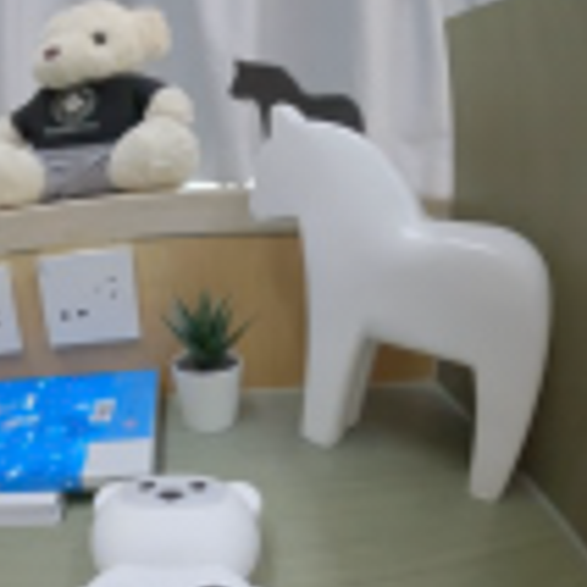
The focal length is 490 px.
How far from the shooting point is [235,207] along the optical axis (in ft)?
1.387

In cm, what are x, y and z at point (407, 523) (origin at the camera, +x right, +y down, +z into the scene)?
(8.1, 14.6, 29.1)

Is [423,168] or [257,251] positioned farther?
[423,168]

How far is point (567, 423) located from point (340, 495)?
17.8cm

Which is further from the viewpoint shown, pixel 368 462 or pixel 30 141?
pixel 30 141

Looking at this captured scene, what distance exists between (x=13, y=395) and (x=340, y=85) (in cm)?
78.1

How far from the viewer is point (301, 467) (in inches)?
13.73

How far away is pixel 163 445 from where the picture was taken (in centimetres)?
36.7

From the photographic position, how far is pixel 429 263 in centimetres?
30.6

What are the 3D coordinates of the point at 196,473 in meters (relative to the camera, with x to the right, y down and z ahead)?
(-0.070, 0.132, 0.335)

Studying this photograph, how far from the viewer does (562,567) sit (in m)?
0.245

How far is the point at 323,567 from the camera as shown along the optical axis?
0.250 m

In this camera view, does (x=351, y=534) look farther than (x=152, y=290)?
No

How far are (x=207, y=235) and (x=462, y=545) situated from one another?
1.047 ft

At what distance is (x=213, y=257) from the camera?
42.9 centimetres

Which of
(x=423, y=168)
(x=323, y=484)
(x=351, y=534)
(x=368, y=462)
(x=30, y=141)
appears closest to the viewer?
(x=351, y=534)

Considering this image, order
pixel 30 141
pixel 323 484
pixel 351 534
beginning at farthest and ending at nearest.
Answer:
pixel 30 141 → pixel 323 484 → pixel 351 534

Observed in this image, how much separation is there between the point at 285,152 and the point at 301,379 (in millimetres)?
225

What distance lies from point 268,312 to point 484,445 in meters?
0.228

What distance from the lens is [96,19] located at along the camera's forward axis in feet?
1.383

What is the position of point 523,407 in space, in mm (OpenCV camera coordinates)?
(156, 65, 292)

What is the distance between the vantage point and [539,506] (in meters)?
0.308

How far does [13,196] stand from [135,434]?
278mm
